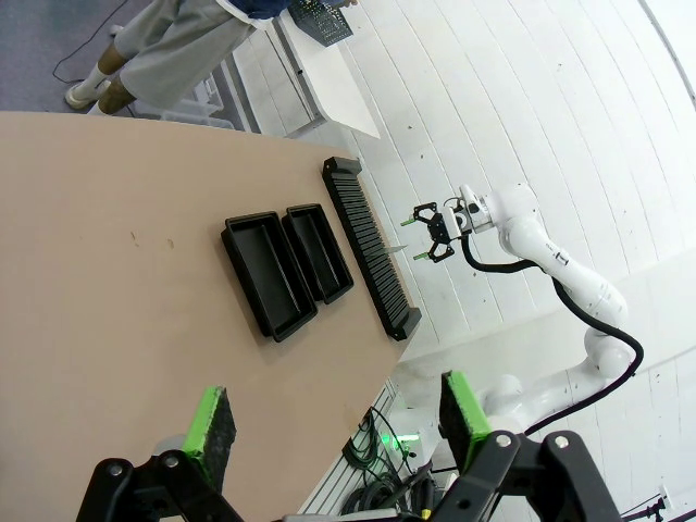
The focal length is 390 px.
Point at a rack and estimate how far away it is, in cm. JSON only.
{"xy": [369, 247], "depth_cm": 99.1}
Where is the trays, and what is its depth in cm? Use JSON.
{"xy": [266, 277], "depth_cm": 61.8}
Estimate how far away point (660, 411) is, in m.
1.730
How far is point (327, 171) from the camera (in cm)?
94.0
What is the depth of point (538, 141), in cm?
182.3
